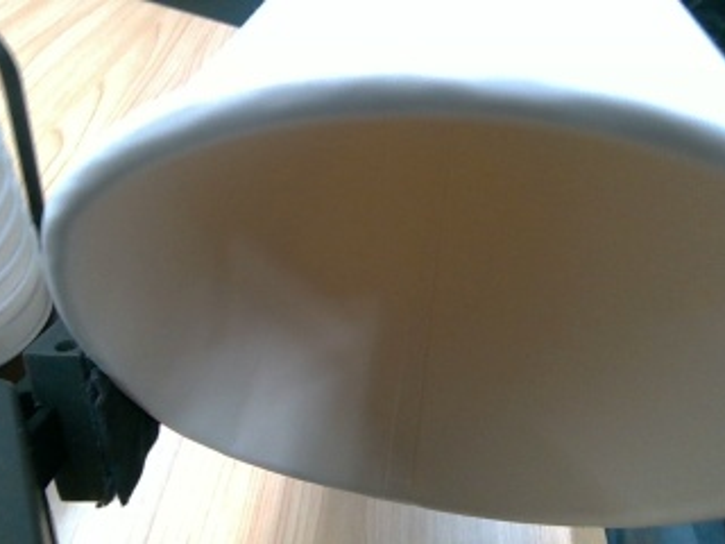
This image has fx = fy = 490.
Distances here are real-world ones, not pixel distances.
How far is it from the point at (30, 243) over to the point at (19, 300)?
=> Estimated: 24 millimetres.
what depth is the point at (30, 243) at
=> About 196 millimetres from the camera.
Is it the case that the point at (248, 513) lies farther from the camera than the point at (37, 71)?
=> no
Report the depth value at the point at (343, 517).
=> Approximately 210 millimetres.
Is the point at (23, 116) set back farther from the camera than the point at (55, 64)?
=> no
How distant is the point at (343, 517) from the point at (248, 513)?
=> roughly 41 millimetres
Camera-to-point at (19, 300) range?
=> Roughly 192 millimetres.
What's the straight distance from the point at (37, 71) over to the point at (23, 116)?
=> Looks like 224 millimetres.
